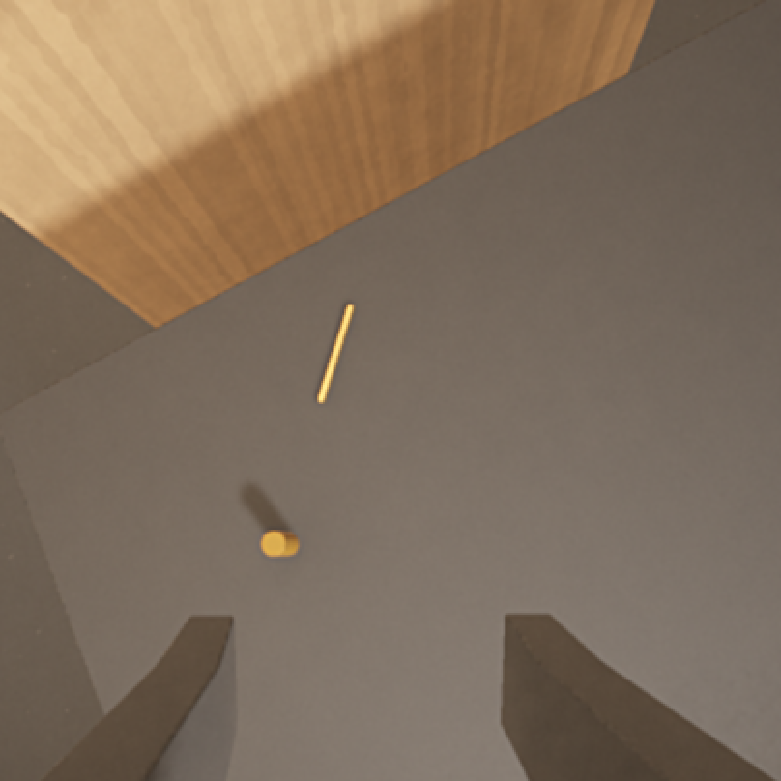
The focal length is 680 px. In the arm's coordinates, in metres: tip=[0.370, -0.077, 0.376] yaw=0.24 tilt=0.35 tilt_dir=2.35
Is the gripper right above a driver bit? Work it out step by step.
Driver bit: at (335, 354)
Going straight down, the gripper lands at: (423, 583)
Error right in the picture ≈ -0.058 m
Error up in the picture ≈ 0.161 m
Picture right, in the arm's axes = (cos(yaw), sin(yaw)) = (cos(0.24), sin(0.24)) = (0.971, 0.238)
Picture up, in the arm's axes = (-sin(yaw), cos(yaw)) = (-0.238, 0.971)
Move = error right × picture right + error up × picture up = -0.058 × (0.971, 0.238) + 0.161 × (-0.238, 0.971) = (-0.095, 0.143) m
New position = tip + move = (0.370, -0.077) + (-0.095, 0.143) = (0.275, 0.066) m
Distance to move = √((-0.095)² + 0.143²) = 0.172 m
Lined up (within 0.02 m)? 0.172 ≥ 0.02, so no
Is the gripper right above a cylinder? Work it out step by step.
Cylinder: at (279, 544)
Going straight down, the gripper lands at: (423, 583)
Error right in the picture ≈ -0.090 m
Error up in the picture ≈ 0.026 m
Picture right, in the arm's axes = (cos(yaw), sin(yaw)) = (cos(0.24), sin(0.24)) = (0.971, 0.238)
Picture up, in the arm's axes = (-sin(yaw), cos(yaw)) = (-0.238, 0.971)
Move = error right × picture right + error up × picture up = -0.090 × (0.971, 0.238) + 0.026 × (-0.238, 0.971) = (-0.094, 0.004) m
New position = tip + move = (0.370, -0.077) + (-0.094, 0.004) = (0.276, -0.073) m
Distance to move = √((-0.094)² + 0.004²) = 0.094 m
Lined up (within 0.02 m)? 0.094 ≥ 0.02, so no
